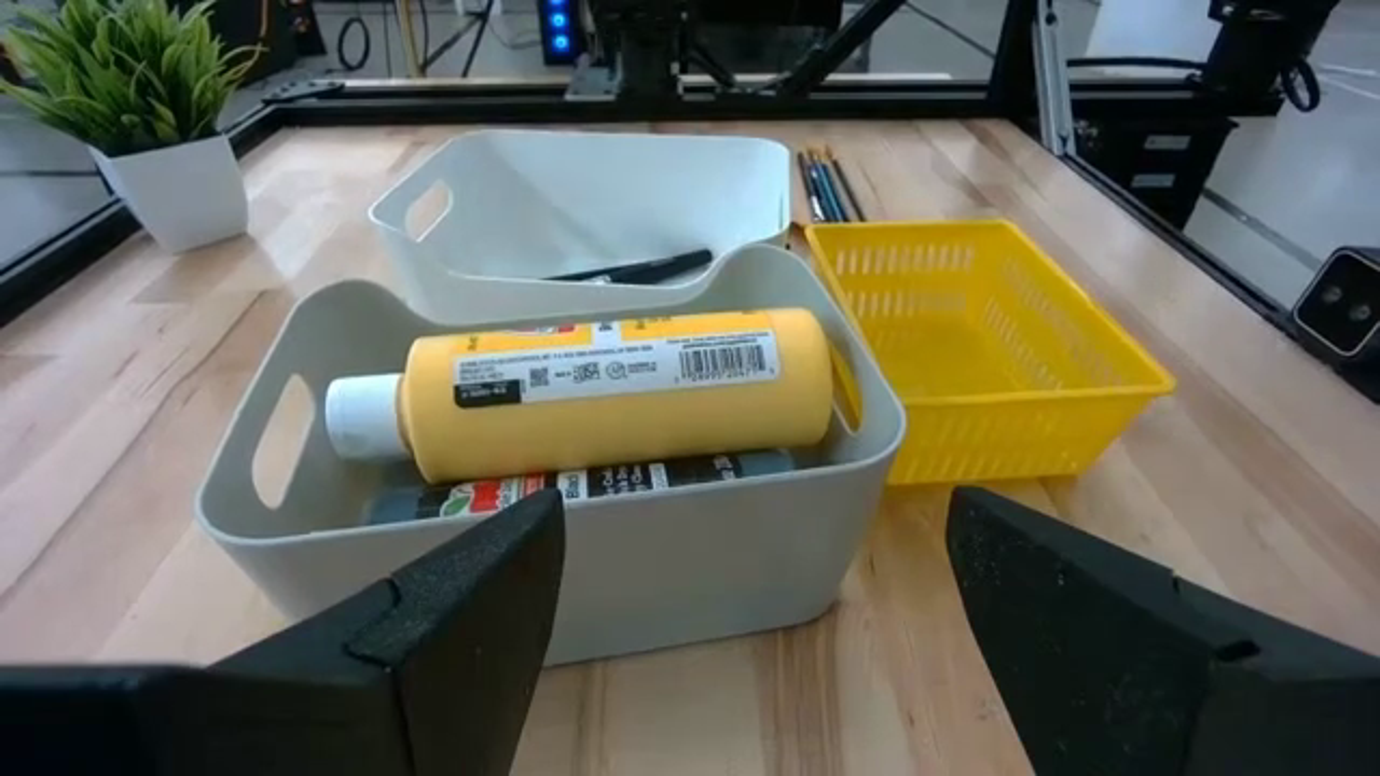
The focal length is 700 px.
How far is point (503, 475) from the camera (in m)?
0.229
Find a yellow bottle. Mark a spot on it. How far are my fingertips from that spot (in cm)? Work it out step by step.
Where the fingertips would meet: at (760, 517), depth: about 11.0 cm
Yellow bottle: at (615, 389), depth: about 22.2 cm
Forward = object depth - fingertip depth = 22.2 - 11.0 = 11.2 cm
Right of the fingertips: about -3.6 cm
Down from the fingertips: about -2.1 cm
Total distance = sqrt(forward^2 + right^2 + down^2) = sqrt(11.2^2 + (-3.6)^2 + (-2.1)^2) = 12.0 cm
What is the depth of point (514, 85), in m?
0.736
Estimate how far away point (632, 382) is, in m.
0.223
